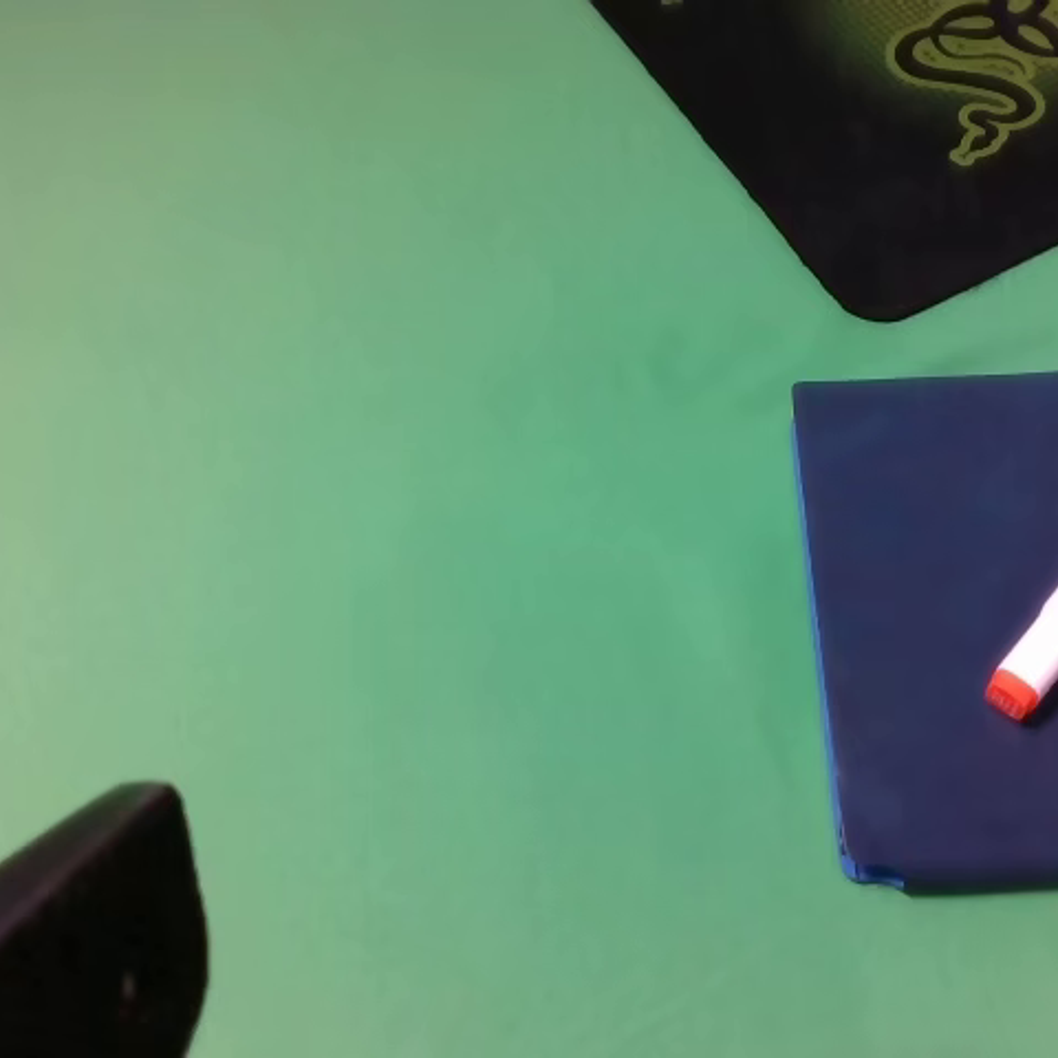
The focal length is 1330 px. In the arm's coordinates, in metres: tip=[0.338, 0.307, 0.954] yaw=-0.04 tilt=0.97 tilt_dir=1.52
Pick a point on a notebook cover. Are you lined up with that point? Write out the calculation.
Notebook cover: at (955, 494)
Spot straight below the gripper: below the picture
Offset right in the picture: about 0.080 m
Offset up in the picture: about 0.186 m
Picture right, in the arm's axes = (cos(yaw), sin(yaw)) = (cos(-0.04), sin(-0.04)) = (0.999, -0.040)
Picture up, in the arm's axes = (-sin(yaw), cos(yaw)) = (0.040, 0.999)
Move = offset right * picture right + offset up * picture up = 0.080 * (0.999, -0.040) + 0.186 * (0.040, 0.999) = (0.087, 0.183) m
New position = tip + move = (0.338, 0.307) + (0.087, 0.183) = (0.425, 0.490) m
Length of the move = sqrt(0.087^2 + 0.183^2) = 0.203 m
Lined up (within 0.02 m)? 0.203 >= 0.02, so no
